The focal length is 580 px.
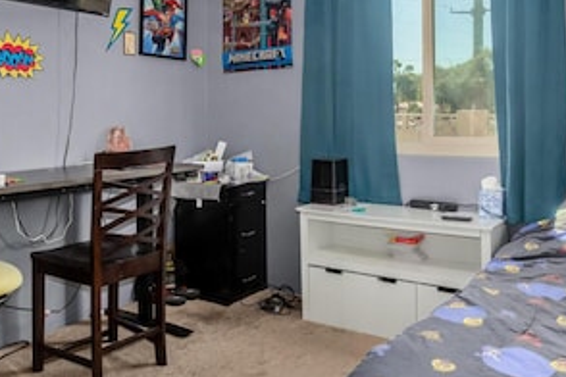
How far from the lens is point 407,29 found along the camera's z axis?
3401 mm

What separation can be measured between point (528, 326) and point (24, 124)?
2.61m

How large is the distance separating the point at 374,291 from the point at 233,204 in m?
1.00

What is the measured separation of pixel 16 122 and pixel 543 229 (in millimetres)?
2662

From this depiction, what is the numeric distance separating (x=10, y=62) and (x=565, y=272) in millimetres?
2769

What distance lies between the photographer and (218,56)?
411 centimetres

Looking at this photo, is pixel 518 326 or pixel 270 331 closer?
pixel 518 326

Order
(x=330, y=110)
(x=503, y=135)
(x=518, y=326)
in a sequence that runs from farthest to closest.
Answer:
1. (x=330, y=110)
2. (x=503, y=135)
3. (x=518, y=326)

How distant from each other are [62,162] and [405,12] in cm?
221

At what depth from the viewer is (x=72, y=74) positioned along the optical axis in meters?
3.29

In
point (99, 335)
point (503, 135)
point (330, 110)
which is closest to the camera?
point (99, 335)

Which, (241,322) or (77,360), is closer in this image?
(77,360)

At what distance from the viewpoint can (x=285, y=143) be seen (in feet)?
12.7

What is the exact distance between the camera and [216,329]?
3280 mm

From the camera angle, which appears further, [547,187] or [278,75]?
[278,75]

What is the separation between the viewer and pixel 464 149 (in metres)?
3.27

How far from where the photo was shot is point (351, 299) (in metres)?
3.29

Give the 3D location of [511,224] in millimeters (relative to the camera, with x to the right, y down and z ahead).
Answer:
(1188, 169, 3064)

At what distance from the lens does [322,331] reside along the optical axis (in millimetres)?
3288

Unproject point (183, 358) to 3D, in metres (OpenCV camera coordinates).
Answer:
(-0.48, 0.80, 2.92)

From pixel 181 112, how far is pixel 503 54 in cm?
216

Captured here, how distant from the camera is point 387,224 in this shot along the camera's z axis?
10.2 ft

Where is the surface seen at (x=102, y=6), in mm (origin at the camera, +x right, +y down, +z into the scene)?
(-1051, -1067, 3241)
